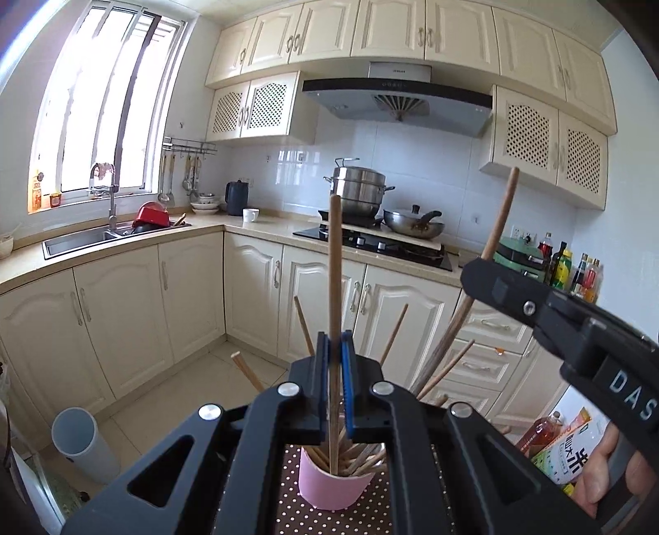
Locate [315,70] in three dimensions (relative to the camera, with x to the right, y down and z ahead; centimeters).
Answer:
(-9.5, -119.8, 112.2)

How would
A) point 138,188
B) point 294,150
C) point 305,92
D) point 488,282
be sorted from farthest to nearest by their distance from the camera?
point 294,150
point 138,188
point 305,92
point 488,282

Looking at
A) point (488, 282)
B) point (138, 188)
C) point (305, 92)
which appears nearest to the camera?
point (488, 282)

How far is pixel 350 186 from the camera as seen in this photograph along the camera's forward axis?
118.4 centimetres

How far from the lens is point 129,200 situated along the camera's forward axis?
113.9 centimetres

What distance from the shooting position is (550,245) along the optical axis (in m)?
1.022

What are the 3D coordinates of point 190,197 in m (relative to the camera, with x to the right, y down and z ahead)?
(-1.018, -0.572, 1.572)

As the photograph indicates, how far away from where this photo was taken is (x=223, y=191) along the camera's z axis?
1.843 m

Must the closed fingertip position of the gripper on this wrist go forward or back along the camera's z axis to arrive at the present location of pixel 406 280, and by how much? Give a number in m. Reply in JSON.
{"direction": "forward", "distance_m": 0.861}

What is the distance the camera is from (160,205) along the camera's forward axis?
113.6 centimetres

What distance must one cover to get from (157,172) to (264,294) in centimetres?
109.5

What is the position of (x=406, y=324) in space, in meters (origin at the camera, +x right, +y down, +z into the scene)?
(0.316, 0.202, 1.040)

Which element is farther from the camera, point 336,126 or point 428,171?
point 336,126

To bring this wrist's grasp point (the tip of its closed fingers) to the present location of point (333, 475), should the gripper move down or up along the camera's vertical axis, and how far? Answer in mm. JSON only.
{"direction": "down", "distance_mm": 135}

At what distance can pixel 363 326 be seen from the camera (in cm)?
112.2

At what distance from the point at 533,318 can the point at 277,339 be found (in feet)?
4.544

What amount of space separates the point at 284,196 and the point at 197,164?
0.713m

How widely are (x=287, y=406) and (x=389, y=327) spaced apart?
1.053 meters

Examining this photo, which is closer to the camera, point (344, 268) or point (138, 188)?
point (344, 268)

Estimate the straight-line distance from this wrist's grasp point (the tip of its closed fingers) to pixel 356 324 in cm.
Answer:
102.2

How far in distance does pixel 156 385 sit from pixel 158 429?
29.5 cm

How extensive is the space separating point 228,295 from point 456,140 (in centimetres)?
164.0

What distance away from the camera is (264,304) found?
1324 millimetres

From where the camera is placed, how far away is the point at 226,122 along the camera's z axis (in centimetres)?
142.7

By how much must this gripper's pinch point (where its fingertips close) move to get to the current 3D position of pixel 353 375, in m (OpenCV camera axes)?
(0.008, 0.000, -0.045)

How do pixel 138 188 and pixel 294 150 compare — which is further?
pixel 294 150

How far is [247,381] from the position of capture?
4.062 ft
